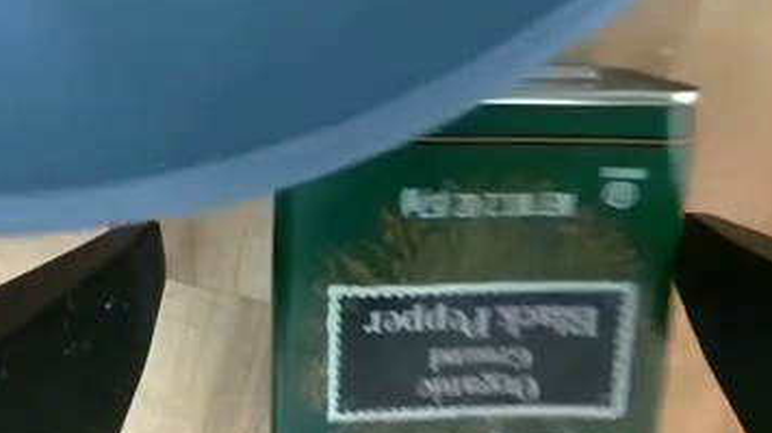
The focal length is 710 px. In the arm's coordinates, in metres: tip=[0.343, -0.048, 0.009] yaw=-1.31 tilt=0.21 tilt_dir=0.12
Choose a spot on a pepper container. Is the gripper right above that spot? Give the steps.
Pepper container: pixel (482, 317)
Where the gripper would land: (438, 256)
Offset right in the picture ~ 0.005 m
Offset up in the picture ~ -0.006 m
Picture right, in the arm's axes = (cos(yaw), sin(yaw)) = (cos(-1.31), sin(-1.31)) = (0.258, -0.966)
Picture up, in the arm's axes = (-sin(yaw), cos(yaw)) = (0.966, 0.258)
Move = offset right * picture right + offset up * picture up = 0.005 * (0.258, -0.966) + (-0.006) * (0.966, 0.258) = (-0.005, -0.006) m
New position = tip + move = (0.343, -0.048) + (-0.005, -0.006) = (0.338, -0.054) m
Length of the move = sqrt((-0.005)**2 + (-0.006)**2) = 0.008 m
Lined up (within 0.02 m)? 0.008 < 0.02, so yes
